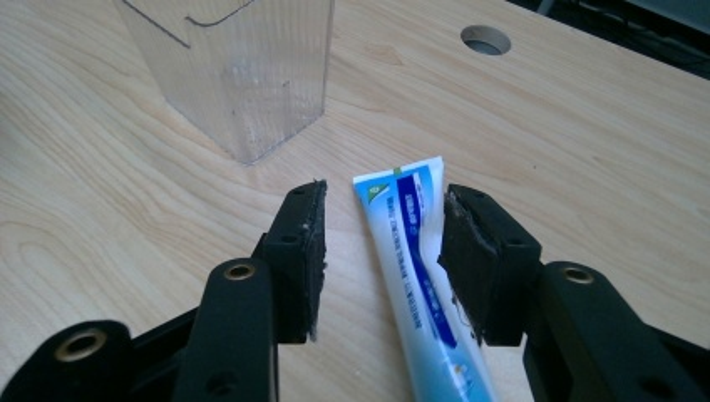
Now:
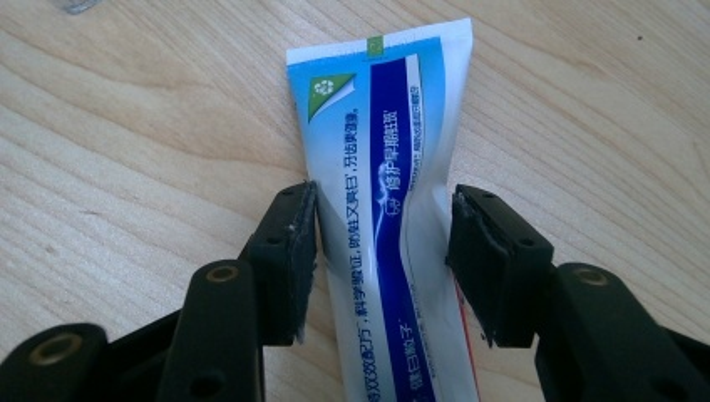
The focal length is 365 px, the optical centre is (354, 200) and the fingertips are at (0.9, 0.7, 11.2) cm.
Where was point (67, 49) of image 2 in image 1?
[244, 180]
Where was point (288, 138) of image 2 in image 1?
[354, 217]
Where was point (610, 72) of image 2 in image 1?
[522, 183]
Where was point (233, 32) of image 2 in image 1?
[324, 171]
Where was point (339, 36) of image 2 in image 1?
[378, 170]
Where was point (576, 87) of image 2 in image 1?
[506, 190]
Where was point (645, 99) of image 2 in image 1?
[545, 195]
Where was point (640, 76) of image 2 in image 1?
[539, 184]
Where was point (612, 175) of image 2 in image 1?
[536, 232]
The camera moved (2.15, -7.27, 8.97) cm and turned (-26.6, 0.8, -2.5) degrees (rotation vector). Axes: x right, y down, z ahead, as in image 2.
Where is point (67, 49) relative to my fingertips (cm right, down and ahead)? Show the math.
Match in image 1: (244, 180)
Lens distortion: small
Corrected for the turn = (244, 180) rotated by (26.6, -0.8, 2.5) degrees = (226, -15)
Shift in x = 226 - 67 = 159 px
Pixels from centre = 226 - 354 = -128 px
Depth = (focal length * move right - pixels from centre * move ahead) / shift = (365 * 2.15 - (-128) * 8.97) / 159 = (784.75 - (-1148.16)) / 159 = 1932.91 / 159 = 12.2 cm
Right of the camera = (x - centre x) * depth / focal length = (67 - 354) * 12.2 / 365 = -9.6 cm
Down from the camera = (y - centre y) * depth / focal length = (49 - 200) * 12.2 / 365 = -5.0 cm
Offset = (right, down, depth) - fingertips = (-9.6, -5.0, 12.2) - (0.9, 0.7, 11.2) = (-10.5, -5.7, 1.0) cm
Between the fingers? no
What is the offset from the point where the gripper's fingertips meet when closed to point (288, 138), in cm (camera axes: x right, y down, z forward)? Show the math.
Match in image 1: (354, 217)
Lens distortion: small
Corrected for the turn = (354, 217) rotated by (26.6, -0.8, 2.5) degrees = (352, 38)
Shift in y = 38 - 138 = -100 px
Pixels from centre = 38 - 200 = -162 px
Depth = (focal length * move down - pixels from centre * move ahead) / shift = (365 * (-7.27) - (-162) * 8.97) / (-100) = (-2653.55 - (-1453.14)) / (-100) = -1200.41 / (-100) = 12.0 cm
Right of the camera = (x - centre x) * depth / focal length = (288 - 354) * 12.0 / 365 = -2.2 cm
Down from the camera = (y - centre y) * depth / focal length = (138 - 200) * 12.0 / 365 = -2.0 cm
Offset = (right, down, depth) - fingertips = (-2.2, -2.0, 12.0) - (0.9, 0.7, 11.2) = (-3.1, -2.7, 0.8) cm
Between the fingers? no
